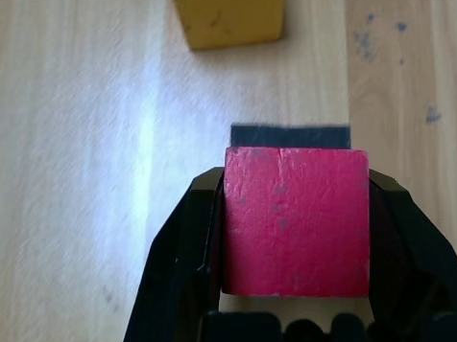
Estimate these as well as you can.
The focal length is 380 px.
camera-to-red block seen at 296,240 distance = 10 centimetres.
width of the red block seen at 296,240 = 4 centimetres.
